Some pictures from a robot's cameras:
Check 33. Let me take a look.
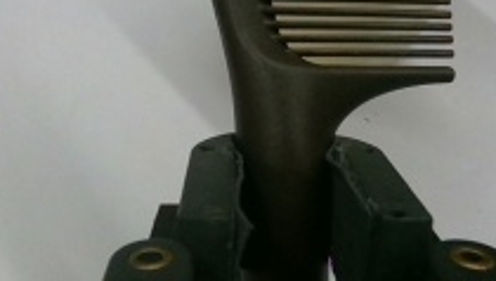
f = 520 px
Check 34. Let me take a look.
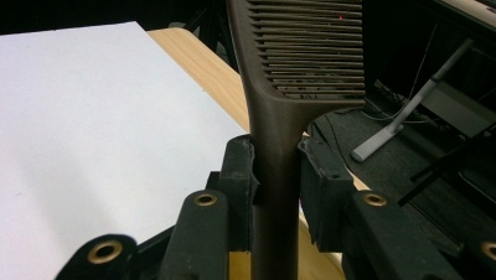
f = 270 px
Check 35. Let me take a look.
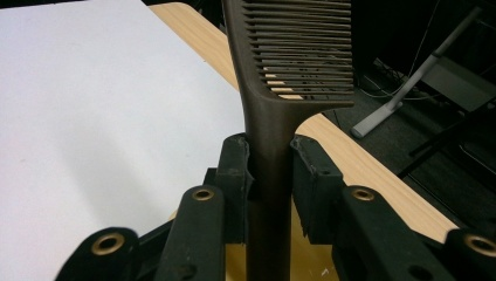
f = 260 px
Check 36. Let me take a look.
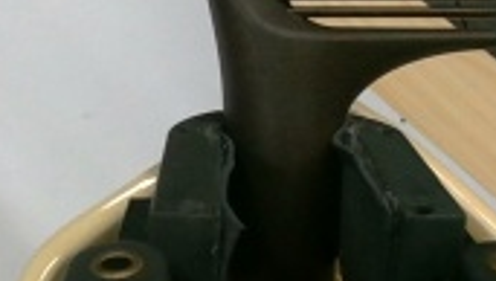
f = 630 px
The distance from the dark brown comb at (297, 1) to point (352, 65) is 12 mm.
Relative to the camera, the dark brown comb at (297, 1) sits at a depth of 90 mm.
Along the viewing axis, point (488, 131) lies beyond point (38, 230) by 88 mm.
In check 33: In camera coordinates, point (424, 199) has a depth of 231 mm.
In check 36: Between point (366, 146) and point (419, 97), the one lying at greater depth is point (419, 97).
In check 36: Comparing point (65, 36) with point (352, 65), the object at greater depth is point (65, 36).
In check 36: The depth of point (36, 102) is 240 mm.
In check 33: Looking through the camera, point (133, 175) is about 218 mm away.
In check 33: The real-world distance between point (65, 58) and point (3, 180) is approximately 68 mm.
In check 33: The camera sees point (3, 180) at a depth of 209 mm.
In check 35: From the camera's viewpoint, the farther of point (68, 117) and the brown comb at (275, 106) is point (68, 117).
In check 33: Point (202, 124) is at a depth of 236 mm.
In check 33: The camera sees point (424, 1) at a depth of 85 mm.
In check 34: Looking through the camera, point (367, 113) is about 1576 mm away.
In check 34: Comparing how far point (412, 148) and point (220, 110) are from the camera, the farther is point (412, 148).
